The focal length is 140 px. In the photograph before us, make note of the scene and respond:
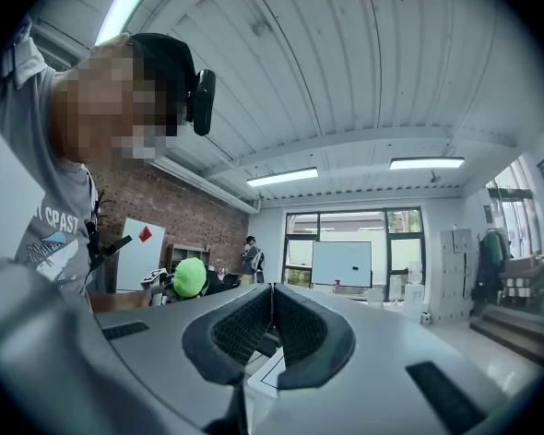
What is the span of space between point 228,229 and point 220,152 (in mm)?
1940

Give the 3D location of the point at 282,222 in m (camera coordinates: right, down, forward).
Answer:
(0.286, 0.137, 3.728)

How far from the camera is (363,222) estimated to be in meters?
2.996

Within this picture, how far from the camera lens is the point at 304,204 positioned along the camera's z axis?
11.226 ft

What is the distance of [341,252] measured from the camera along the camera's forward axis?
250.7 centimetres

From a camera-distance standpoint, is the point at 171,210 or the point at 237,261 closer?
the point at 171,210

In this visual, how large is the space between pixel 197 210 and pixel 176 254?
0.968 m

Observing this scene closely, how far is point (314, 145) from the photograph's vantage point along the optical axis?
5.201ft

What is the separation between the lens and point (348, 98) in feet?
3.317

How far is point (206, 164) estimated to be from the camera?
2.395 m

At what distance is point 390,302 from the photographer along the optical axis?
2.105 m

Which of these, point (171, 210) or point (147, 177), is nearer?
point (147, 177)

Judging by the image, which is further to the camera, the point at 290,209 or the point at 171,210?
the point at 290,209

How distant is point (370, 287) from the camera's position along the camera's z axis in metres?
2.097

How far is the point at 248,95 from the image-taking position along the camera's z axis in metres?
1.133

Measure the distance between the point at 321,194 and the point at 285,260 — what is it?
193.9 cm

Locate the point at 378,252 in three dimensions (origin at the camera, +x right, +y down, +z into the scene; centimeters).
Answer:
(240.4, 78.7, 265.4)

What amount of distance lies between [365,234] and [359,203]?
75.4cm

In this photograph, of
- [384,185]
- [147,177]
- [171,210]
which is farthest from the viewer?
[384,185]

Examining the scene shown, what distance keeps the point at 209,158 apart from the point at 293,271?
10.569 feet

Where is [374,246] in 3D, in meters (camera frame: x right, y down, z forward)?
(2.347, 0.669, 2.729)

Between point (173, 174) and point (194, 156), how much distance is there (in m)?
0.482

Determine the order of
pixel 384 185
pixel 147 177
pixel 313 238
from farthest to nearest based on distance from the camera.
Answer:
pixel 313 238
pixel 384 185
pixel 147 177
